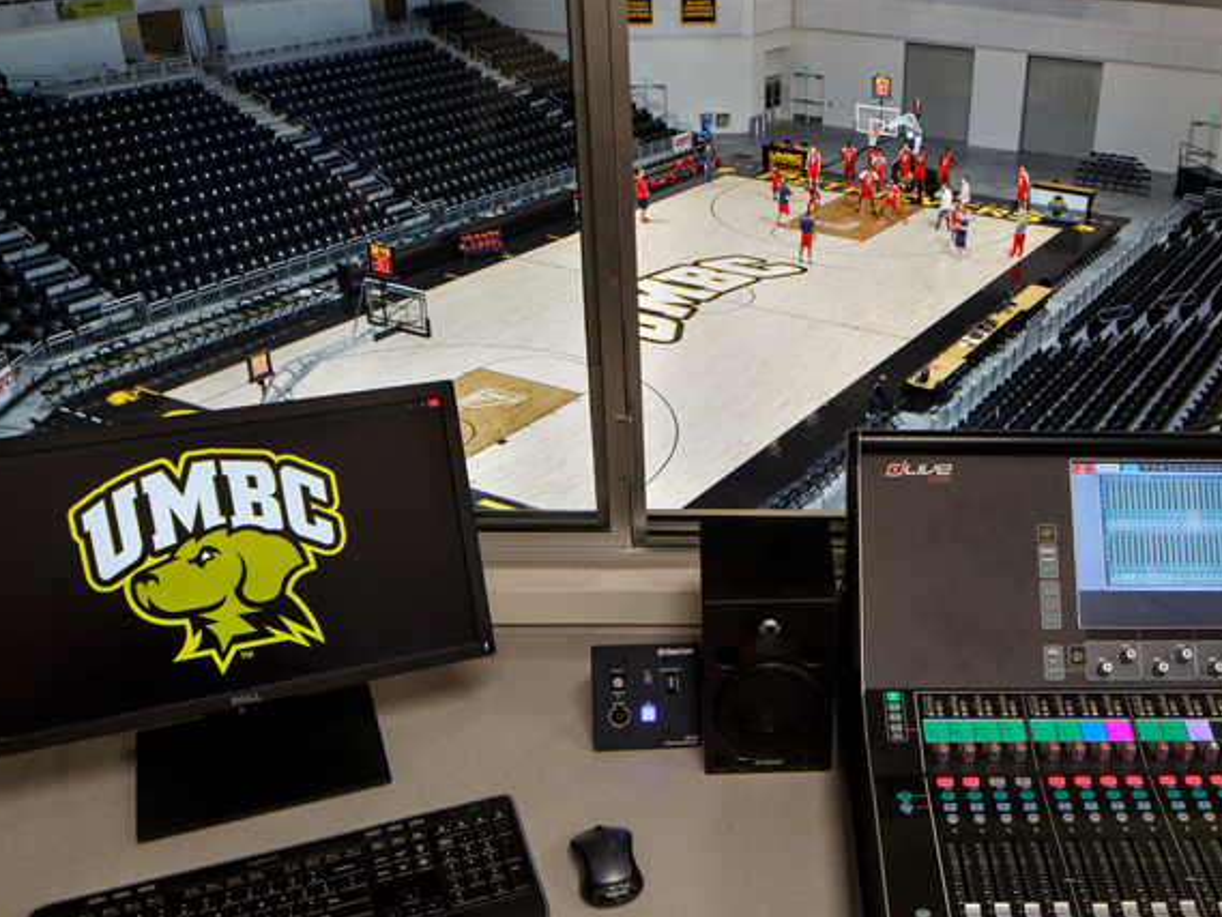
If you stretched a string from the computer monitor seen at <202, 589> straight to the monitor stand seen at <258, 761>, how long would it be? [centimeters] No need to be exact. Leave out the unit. 17
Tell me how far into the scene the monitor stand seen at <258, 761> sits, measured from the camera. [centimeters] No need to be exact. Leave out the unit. 138
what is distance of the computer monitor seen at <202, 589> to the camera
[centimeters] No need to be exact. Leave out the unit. 132
